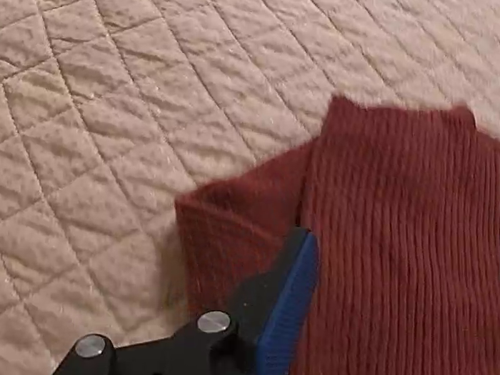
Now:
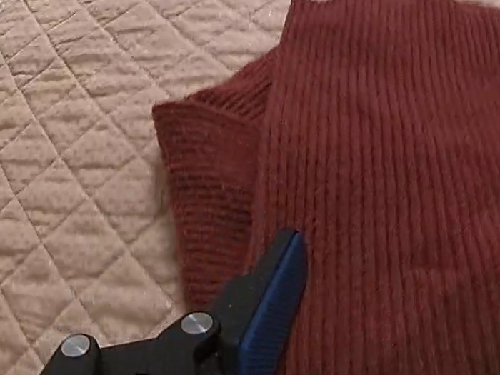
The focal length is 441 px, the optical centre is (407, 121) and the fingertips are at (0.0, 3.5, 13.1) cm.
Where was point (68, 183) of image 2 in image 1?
[55, 237]
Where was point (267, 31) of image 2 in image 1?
[292, 110]
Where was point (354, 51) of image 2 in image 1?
[389, 181]
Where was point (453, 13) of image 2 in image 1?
[475, 151]
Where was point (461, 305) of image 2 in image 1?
out of view
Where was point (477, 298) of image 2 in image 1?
out of view
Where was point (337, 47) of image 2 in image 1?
[373, 172]
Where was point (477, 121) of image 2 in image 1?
[481, 280]
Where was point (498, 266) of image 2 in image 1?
out of view
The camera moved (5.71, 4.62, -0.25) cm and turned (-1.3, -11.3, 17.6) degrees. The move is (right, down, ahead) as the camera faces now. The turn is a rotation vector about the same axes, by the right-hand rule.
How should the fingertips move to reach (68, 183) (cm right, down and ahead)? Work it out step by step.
Same point in image 1: (55, 237)
Lens distortion: too large to triangulate
Depth ≈ 14.2 cm
Right of the camera ≈ -14.1 cm
Down from the camera ≈ 2.5 cm
Offset = (right, down, depth) - fingertips = (-14.1, 2.5, 14.2) - (0.0, 3.5, 13.1) = (-14.1, -1.0, 1.1) cm
Between the fingers? no
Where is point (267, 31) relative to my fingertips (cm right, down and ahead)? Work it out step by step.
Same point in image 1: (292, 110)
Lens distortion: small
Corrected for the turn = (292, 110) rotated by (1.3, 11.3, -17.6) degrees = (381, 122)
Disparity in x = 381 - 267 = 114 px
Pixels from centre = 381 - 407 = -26 px
Depth = (focal length · move right - pixels from centre · move ahead) / disparity = (441 · 5.71 - (-26) · (-0.25)) / 114 = (2518.11 - 6.5) / 114 = 2511.61 / 114 = 22.0 cm
Right of the camera ≈ -7.3 cm
Down from the camera ≈ -4.8 cm
Offset = (right, down, depth) - fingertips = (-7.3, -4.8, 22.0) - (0.0, 3.5, 13.1) = (-7.3, -8.3, 8.9) cm
Between the fingers? no
